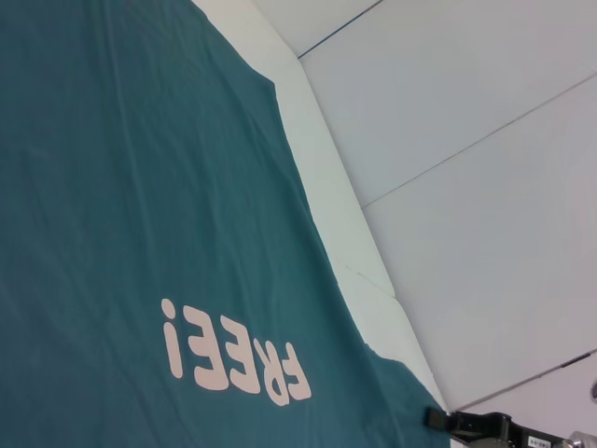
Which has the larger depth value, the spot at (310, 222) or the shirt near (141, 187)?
The more distant is the spot at (310, 222).
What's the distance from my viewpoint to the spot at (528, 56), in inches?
It's 37.0 inches away.
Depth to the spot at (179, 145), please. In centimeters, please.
Close to 47.2 centimeters.
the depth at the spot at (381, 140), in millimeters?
That's 1051 millimeters.
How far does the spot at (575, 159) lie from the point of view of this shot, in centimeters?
86.1 centimeters from the camera.
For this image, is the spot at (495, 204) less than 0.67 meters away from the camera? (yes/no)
no
